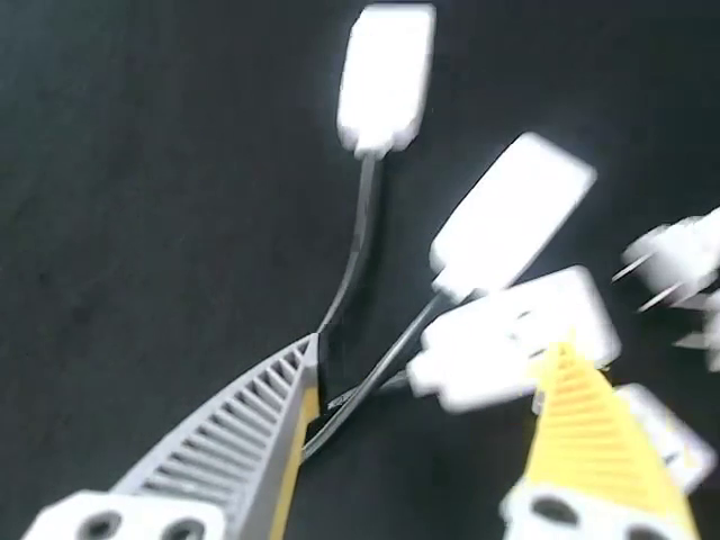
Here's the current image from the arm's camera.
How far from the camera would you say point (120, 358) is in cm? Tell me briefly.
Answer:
19.2 cm, roughly.
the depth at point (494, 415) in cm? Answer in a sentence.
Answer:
The depth is 17.0 cm.
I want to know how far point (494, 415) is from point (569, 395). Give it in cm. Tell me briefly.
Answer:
Somewhere around 7.1 cm.
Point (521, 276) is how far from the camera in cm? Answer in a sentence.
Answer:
I'd say 18.6 cm.
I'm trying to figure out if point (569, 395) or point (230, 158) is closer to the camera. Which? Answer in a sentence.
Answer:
Pretty sure it's point (569, 395).
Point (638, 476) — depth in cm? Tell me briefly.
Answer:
Close to 8.2 cm.
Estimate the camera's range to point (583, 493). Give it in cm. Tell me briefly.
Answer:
Roughly 8.0 cm from the viewpoint.
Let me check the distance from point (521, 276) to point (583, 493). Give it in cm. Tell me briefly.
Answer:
Around 11.4 cm.
